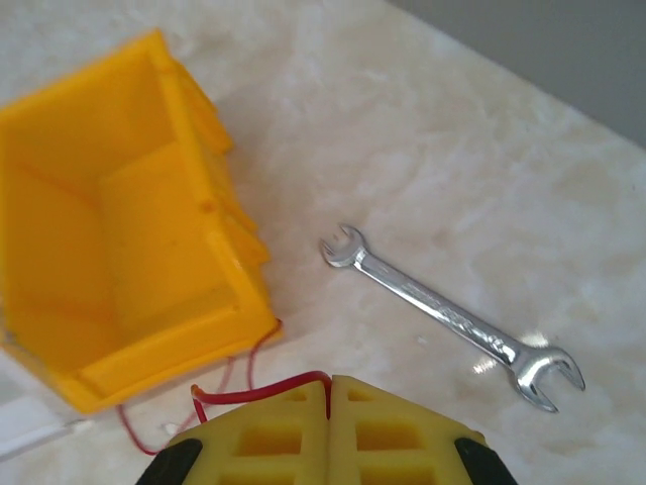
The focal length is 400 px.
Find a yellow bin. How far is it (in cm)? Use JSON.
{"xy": [122, 232], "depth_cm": 27.7}
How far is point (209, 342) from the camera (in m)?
0.203
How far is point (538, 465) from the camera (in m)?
0.183
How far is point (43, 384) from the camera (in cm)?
19.8
